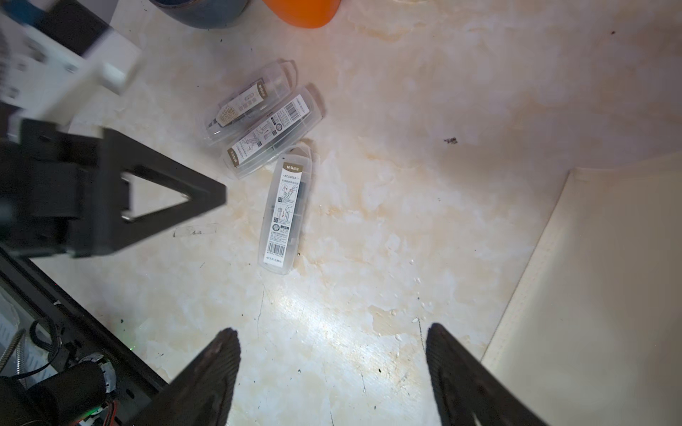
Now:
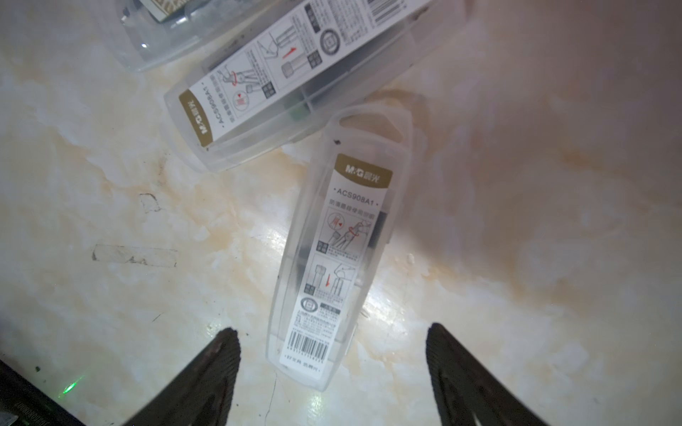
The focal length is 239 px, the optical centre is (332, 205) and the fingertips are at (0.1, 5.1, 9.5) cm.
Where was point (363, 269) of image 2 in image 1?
[298, 210]
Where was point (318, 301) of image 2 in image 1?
[279, 224]
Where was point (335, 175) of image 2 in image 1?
[283, 170]
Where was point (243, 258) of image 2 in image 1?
[248, 221]
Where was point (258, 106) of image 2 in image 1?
[256, 150]
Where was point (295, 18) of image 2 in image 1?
[268, 121]
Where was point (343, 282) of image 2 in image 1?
[289, 213]
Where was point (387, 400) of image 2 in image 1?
[320, 288]
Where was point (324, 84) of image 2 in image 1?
[278, 140]
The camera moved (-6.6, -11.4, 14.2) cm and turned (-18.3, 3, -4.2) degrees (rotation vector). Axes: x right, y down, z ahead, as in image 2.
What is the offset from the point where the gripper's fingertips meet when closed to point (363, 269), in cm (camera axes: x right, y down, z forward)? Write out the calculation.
Match in image 1: (298, 210)
Lens distortion: small
With the camera's turn undone = (298, 210) rotated by (18.3, -3, 4.2) degrees = (286, 128)
Shift in y = 128 - 269 = -141 px
Pixels from centre = 128 - 205 = -77 px
Depth = (focal length * move down - pixels from centre * move ahead) / shift = (239 * (-11.4) - (-77) * 14.2) / (-141) = (-2724.6 - (-1093.4)) / (-141) = -1631.2 / (-141) = 11.6 cm
Right of the camera: about 1.5 cm
Down from the camera: about 2.9 cm
From the fingertips = (right, down, depth) - fingertips = (1.5, 2.9, 11.6) - (0.1, 5.1, 9.5) = (1.4, -2.2, 2.1) cm
Between the fingers? no
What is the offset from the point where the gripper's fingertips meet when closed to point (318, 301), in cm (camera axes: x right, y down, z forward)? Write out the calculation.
Match in image 1: (279, 224)
Lens distortion: small
With the camera's turn undone = (279, 224) rotated by (18.3, -3, 4.2) degrees = (265, 142)
Shift in y = 142 - 301 = -159 px
Pixels from centre = 142 - 205 = -63 px
Depth = (focal length * move down - pixels from centre * move ahead) / shift = (239 * (-11.4) - (-63) * 14.2) / (-159) = (-2724.6 - (-894.6)) / (-159) = -1830 / (-159) = 11.5 cm
Right of the camera: about -0.7 cm
Down from the camera: about 4.3 cm
From the fingertips = (right, down, depth) - fingertips = (-0.7, 4.3, 11.5) - (0.1, 5.1, 9.5) = (-0.8, -0.8, 2.0) cm
Between the fingers? no
